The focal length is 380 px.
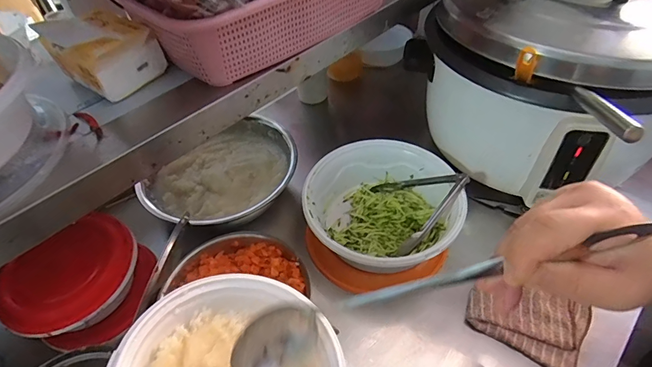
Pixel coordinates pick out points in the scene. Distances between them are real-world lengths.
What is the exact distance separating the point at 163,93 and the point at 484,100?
454mm

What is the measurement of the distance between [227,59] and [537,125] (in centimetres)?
43.0

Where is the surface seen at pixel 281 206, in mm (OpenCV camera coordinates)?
(-87, 45, 748)

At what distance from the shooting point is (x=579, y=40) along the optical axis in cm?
49.2

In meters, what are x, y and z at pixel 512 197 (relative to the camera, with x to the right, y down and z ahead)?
(0.328, 0.025, 0.678)

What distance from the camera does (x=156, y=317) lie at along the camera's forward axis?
30.2cm

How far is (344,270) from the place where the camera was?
0.605 metres

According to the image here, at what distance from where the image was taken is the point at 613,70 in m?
0.463

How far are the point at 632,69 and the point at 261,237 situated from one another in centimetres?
51.7

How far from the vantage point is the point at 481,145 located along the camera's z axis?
0.636m

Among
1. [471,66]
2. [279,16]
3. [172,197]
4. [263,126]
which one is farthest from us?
[263,126]

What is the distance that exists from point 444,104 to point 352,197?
0.225 meters

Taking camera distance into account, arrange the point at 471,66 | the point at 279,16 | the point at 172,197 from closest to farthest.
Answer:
the point at 279,16, the point at 471,66, the point at 172,197

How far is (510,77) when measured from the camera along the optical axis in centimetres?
52.0

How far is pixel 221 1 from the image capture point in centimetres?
38.9

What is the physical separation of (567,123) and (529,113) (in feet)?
0.154

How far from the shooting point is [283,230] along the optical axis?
0.735m

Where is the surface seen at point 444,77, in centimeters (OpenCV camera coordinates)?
(19.3, -17.3, 62.6)

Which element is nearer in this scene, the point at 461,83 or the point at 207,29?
the point at 207,29

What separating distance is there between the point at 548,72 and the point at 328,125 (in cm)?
60.2

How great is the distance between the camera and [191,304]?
327mm

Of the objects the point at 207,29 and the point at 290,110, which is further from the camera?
the point at 290,110

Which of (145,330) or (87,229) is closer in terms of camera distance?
(145,330)
